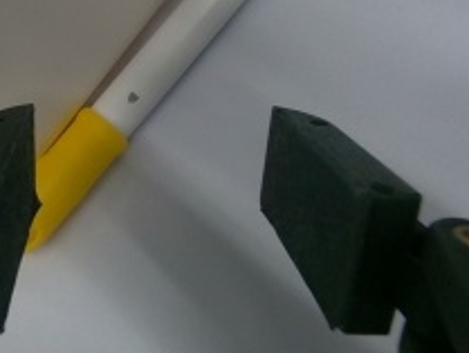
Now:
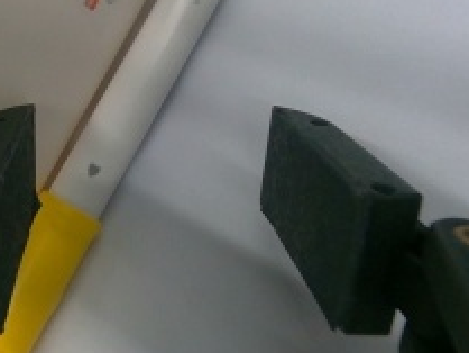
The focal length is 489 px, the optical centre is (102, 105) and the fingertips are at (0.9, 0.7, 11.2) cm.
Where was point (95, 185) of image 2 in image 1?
[131, 110]
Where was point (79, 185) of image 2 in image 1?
[118, 106]
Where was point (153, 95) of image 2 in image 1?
[193, 43]
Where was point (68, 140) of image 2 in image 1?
[115, 64]
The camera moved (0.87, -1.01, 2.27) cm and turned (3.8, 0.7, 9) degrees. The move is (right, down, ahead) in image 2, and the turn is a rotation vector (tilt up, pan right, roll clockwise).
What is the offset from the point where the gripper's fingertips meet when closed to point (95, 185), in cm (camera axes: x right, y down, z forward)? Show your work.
Same point in image 1: (131, 110)
Lens distortion: small
With the camera's turn undone = (131, 110) rotated by (-3.8, -0.7, -9) degrees = (128, 138)
Shift in y = 138 - 185 = -47 px
Pixels from centre = 138 - 105 = 33 px
Depth = (focal length * move down - pixels from centre * move ahead) / shift = (489 * (-1.01) - 33 * 2.27) / (-47) = (-493.89 - 74.91) / (-47) = -568.8 / (-47) = 12.1 cm
Right of the camera = (x - centre x) * depth / focal length = (95 - 102) * 12.1 / 489 = -0.2 cm
Down from the camera = (y - centre y) * depth / focal length = (185 - 105) * 12.1 / 489 = 2.0 cm
Offset = (right, down, depth) - fingertips = (-0.2, 2.0, 12.1) - (0.9, 0.7, 11.2) = (-1.1, 1.3, 0.9) cm
Between the fingers? maybe
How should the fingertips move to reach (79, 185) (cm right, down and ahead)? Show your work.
Same point in image 1: (118, 106)
Lens distortion: small
With the camera's turn undone = (118, 106) rotated by (-3.8, -0.7, -9) degrees = (115, 136)
Shift in y = 136 - 185 = -49 px
Pixels from centre = 136 - 105 = 31 px
Depth = (focal length * move down - pixels from centre * move ahead) / shift = (489 * (-1.01) - 31 * 2.27) / (-49) = (-493.89 - 70.37) / (-49) = -564.26 / (-49) = 11.5 cm
Right of the camera = (x - centre x) * depth / focal length = (79 - 102) * 11.5 / 489 = -0.5 cm
Down from the camera = (y - centre y) * depth / focal length = (185 - 105) * 11.5 / 489 = 1.9 cm
Offset = (right, down, depth) - fingertips = (-0.5, 1.9, 11.5) - (0.9, 0.7, 11.2) = (-1.4, 1.2, 0.3) cm
Between the fingers? maybe
